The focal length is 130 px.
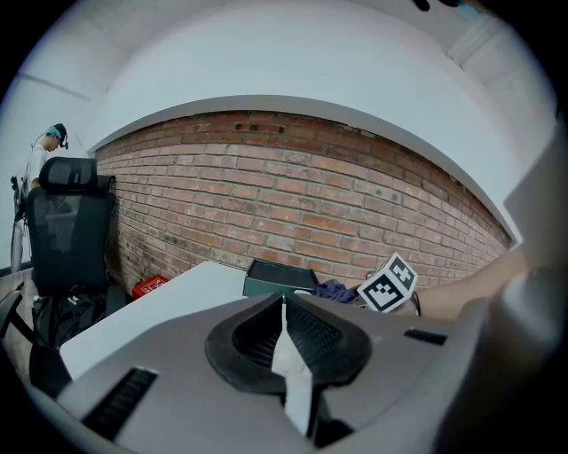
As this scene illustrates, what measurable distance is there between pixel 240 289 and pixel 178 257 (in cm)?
44.7

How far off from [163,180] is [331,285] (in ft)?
2.996

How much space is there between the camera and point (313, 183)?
0.507 m

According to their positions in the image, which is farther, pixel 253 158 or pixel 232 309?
pixel 253 158

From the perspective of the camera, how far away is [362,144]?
18.37 inches

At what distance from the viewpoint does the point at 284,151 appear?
50.2 centimetres

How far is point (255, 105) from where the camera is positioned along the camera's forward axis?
417 mm

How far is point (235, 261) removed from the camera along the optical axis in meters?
0.569

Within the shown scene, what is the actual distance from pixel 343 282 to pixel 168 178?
1.019 meters

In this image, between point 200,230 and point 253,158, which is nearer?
point 253,158

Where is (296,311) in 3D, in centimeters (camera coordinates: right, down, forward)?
(1.0, 6.2, 8.9)

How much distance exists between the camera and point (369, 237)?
507 mm

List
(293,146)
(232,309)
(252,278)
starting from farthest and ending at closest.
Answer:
1. (293,146)
2. (252,278)
3. (232,309)

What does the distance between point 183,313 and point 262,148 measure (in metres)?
0.628

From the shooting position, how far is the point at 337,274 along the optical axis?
535 mm

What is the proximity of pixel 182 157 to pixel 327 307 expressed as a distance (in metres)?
0.830

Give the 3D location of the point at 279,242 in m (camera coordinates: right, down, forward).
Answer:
(-0.020, 0.063, 0.543)

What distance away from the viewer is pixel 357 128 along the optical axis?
18.06 inches

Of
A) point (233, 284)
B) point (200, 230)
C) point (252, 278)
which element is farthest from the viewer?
point (200, 230)

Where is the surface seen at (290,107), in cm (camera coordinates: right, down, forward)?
(2.5, -45.1, 40.5)

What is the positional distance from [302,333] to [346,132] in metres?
0.664

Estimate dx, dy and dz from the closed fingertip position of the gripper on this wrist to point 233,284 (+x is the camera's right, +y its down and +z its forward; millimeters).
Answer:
(-193, 158, 347)

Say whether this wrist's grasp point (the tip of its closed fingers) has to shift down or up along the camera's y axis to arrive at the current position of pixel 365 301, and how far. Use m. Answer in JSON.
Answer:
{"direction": "down", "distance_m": 0.089}

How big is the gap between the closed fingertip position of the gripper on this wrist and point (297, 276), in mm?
394

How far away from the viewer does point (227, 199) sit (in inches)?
21.43

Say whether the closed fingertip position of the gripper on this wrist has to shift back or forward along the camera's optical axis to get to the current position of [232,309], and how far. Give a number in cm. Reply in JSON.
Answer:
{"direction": "back", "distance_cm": 3.4}

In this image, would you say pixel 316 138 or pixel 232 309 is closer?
pixel 232 309
